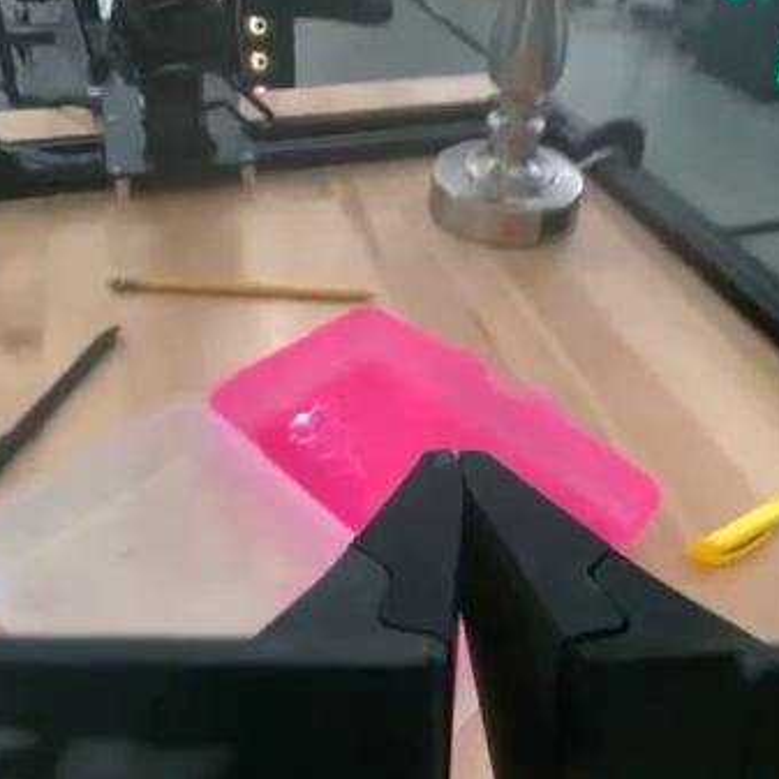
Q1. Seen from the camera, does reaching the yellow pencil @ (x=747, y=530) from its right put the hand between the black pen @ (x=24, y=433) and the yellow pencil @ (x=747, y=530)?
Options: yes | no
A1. no

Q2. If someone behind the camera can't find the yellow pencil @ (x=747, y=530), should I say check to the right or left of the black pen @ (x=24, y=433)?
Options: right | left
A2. right

